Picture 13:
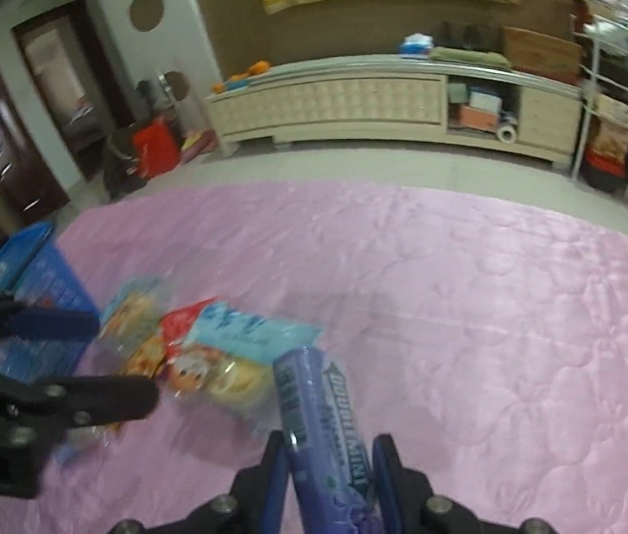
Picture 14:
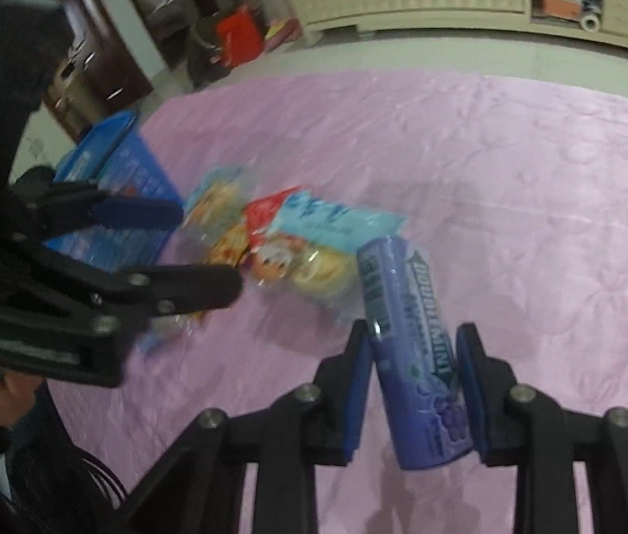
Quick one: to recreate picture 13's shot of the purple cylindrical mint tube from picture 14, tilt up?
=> yes
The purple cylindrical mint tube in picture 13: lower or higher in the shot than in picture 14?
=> lower
